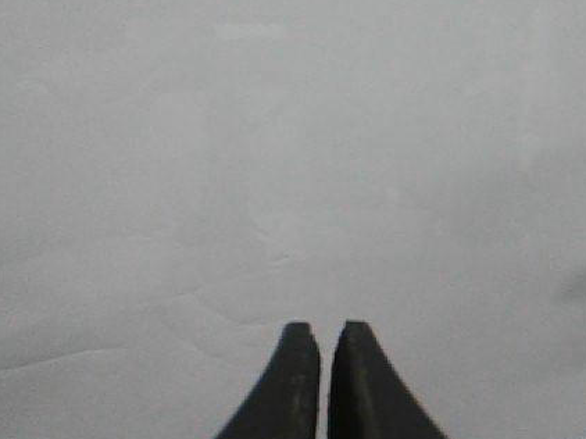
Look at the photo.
How far off is the board seen at [302, 79] from the hand's fingertips? I need it in inches.
Answer:
That's about 4.8 inches.
